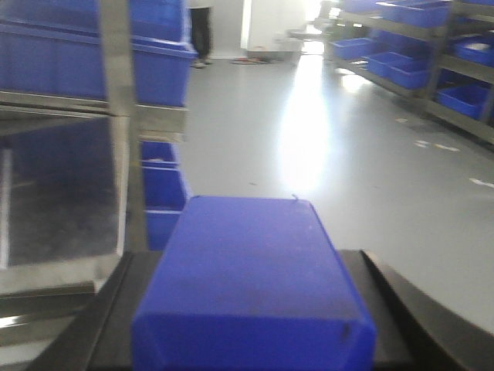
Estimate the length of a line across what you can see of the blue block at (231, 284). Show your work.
Physical size ≈ 4.0 cm
Opposite edges: (149, 284), (352, 284)
Size in pixels = 352 - 149 = 203 px
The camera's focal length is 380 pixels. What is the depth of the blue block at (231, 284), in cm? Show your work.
Distance = focal length * physical size / size in pixels = 380 * 4.0 / 203 = 7.5 cm
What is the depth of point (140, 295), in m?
0.09
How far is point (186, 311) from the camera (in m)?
0.07
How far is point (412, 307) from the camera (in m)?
0.08
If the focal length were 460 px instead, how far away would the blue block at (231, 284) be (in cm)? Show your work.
Distance = focal length * physical size / size in pixels = 460 * 4.0 / 203 = 9.1 cm
